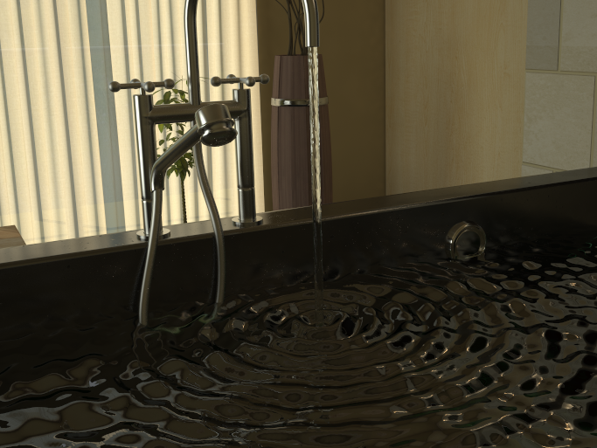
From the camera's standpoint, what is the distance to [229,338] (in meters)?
1.13

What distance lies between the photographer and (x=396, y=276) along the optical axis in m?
1.39

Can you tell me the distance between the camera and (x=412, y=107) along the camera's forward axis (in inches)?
146

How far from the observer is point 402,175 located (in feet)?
12.7

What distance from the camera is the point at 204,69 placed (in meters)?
3.45

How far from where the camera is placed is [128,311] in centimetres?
123

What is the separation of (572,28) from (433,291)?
1.38 metres

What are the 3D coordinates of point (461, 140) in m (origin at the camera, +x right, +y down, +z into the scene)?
(0.72, -0.37, 3.40)

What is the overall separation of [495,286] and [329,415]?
52 centimetres

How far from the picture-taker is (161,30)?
3325mm

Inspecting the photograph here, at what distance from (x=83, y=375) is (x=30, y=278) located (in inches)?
8.0

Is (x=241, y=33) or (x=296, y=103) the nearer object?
(x=296, y=103)

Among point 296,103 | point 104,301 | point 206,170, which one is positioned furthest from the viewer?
point 206,170

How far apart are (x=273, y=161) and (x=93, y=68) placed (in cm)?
90

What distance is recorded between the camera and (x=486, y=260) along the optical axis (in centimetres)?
145

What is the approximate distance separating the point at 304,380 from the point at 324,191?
6.58 feet

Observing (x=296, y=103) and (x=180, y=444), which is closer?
(x=180, y=444)

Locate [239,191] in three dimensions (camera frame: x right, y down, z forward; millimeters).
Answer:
(-98, -55, 1312)

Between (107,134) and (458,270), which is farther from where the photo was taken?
(107,134)

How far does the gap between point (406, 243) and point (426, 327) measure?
307 mm

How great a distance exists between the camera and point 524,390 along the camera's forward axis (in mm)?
938

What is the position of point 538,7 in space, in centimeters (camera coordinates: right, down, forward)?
(76, -69, 242)

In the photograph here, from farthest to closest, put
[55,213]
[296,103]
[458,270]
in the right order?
1. [55,213]
2. [296,103]
3. [458,270]
